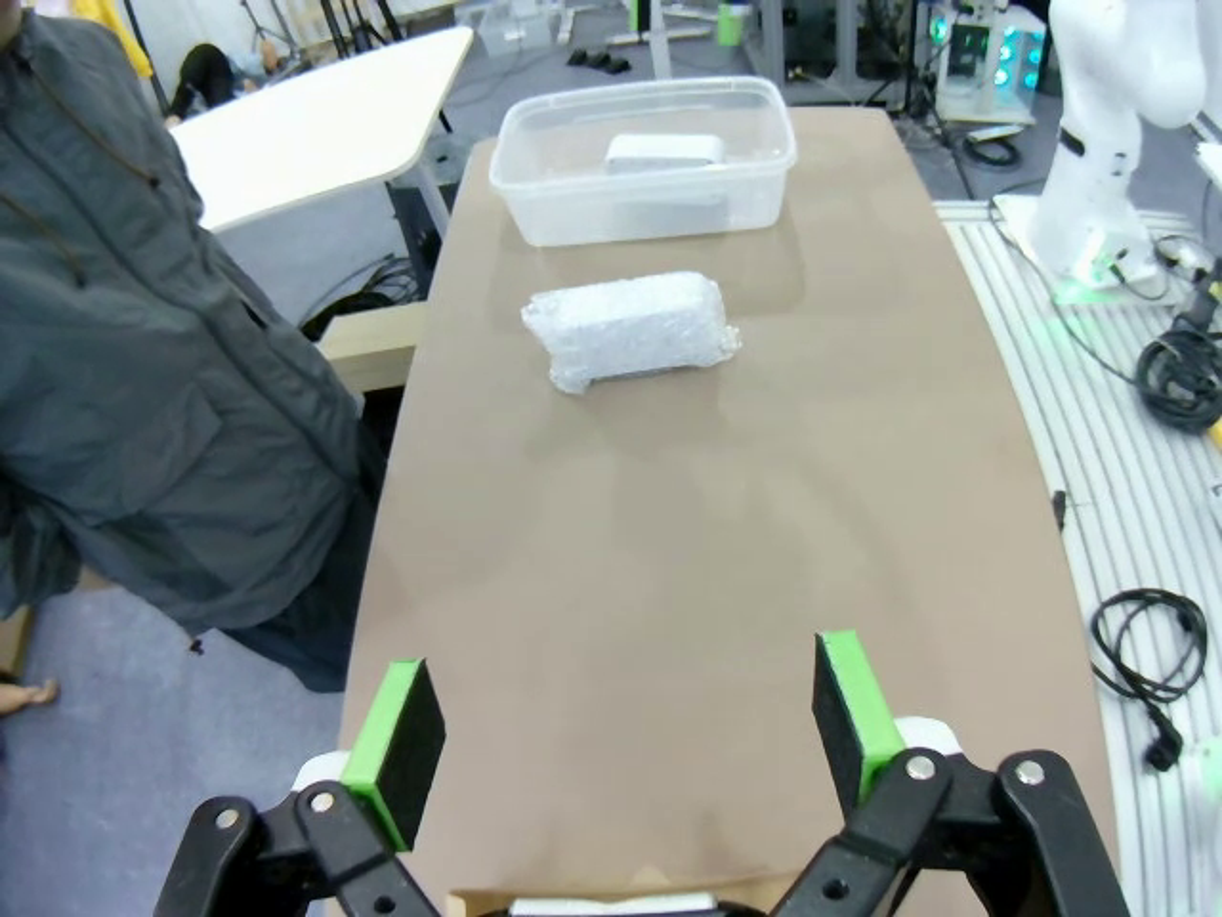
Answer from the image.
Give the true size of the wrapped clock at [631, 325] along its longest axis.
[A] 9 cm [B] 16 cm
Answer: [B]
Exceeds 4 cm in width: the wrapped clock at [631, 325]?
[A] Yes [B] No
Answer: [A]
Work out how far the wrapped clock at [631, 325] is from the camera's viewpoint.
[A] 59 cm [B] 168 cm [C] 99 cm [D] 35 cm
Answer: [A]
